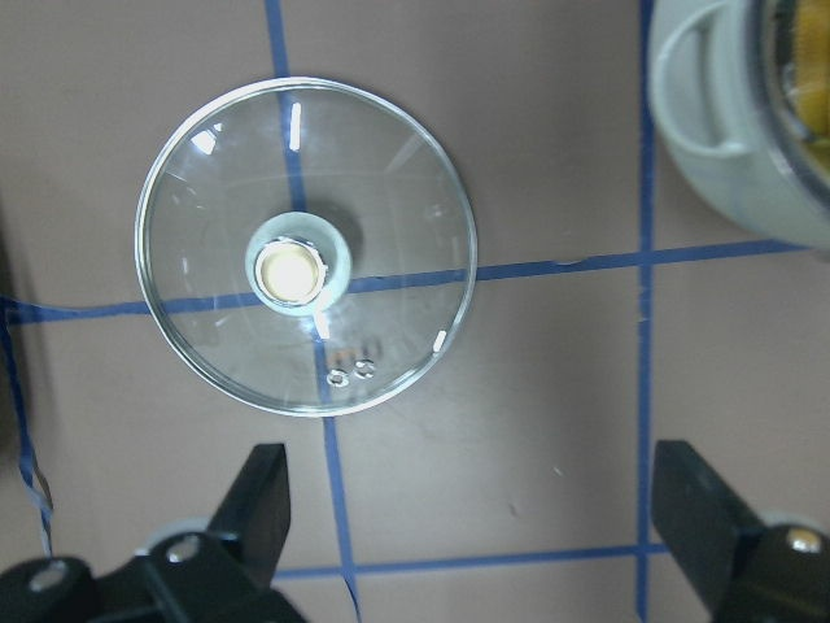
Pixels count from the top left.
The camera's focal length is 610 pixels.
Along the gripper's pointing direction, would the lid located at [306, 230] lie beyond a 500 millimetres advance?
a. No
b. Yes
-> a
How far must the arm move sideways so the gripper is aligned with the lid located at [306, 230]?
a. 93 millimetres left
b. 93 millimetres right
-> a
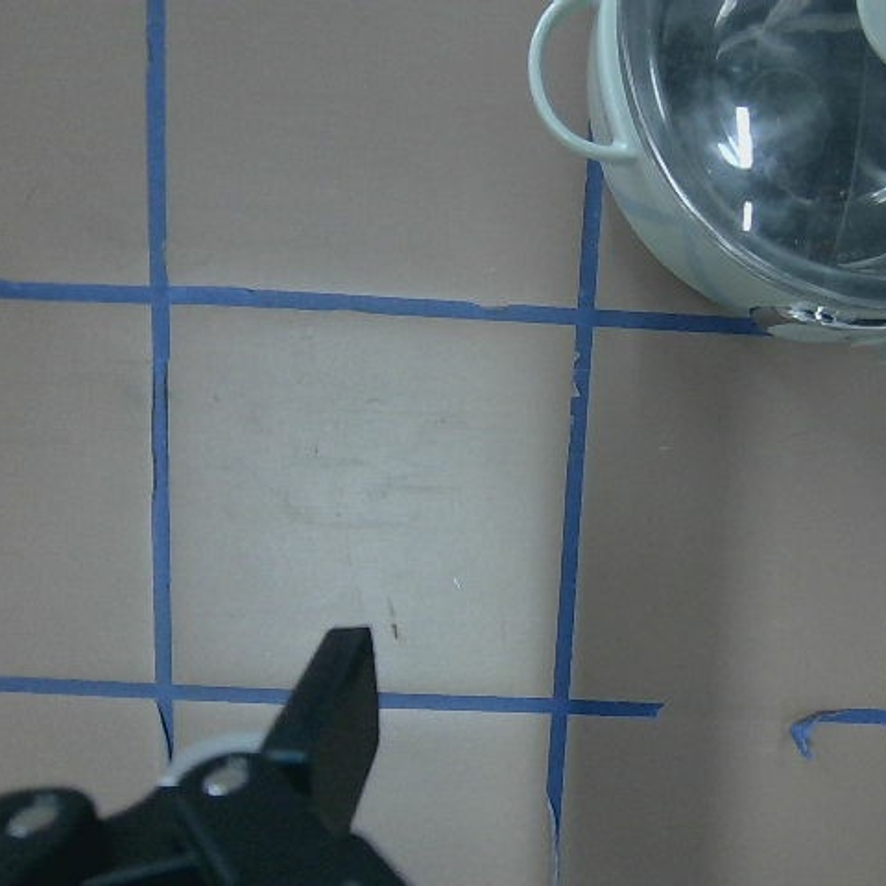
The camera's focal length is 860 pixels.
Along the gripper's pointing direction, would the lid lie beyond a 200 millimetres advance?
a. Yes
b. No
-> a
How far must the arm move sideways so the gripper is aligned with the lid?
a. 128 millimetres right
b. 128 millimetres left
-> a
